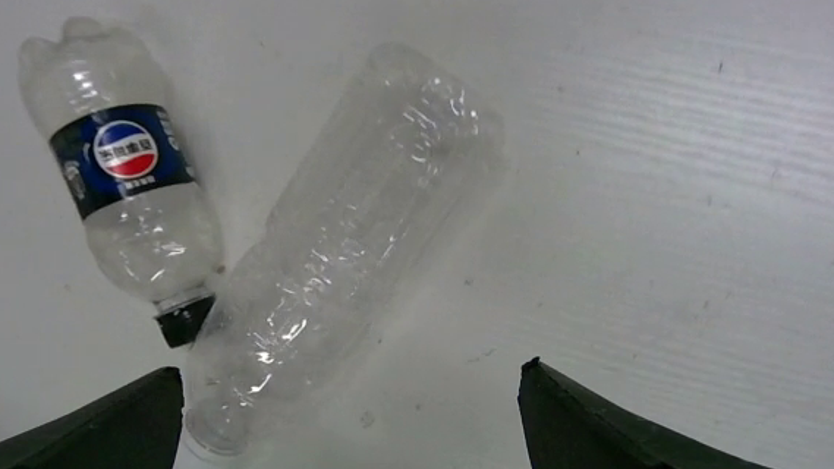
how wide the bottle at (93, 85) is, in inches? Roughly is fine. Format: JSON -> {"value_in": 2}
Need to know how long the bottle at (93, 85) is before moving on. Answer in inches. Roughly is fine. Format: JSON -> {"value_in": 6}
Estimate how far from the lens the bottle at (93, 85) is. Answer in inches. Roughly is fine. Format: JSON -> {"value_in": 10}
